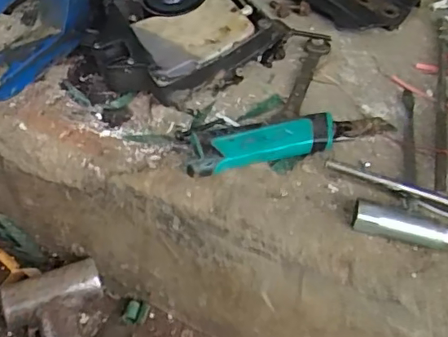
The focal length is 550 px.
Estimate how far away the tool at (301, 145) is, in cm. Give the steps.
Edges: (191, 159), (395, 128)
Physical span across the view ≈ 17.0 cm
Span in the image = √((395 - 191)² + (159 - 128)²) = 206 px
Distance from the camera = focal length · physical span / span in the image = 550 · 17.0 / 206 = 45.4 cm
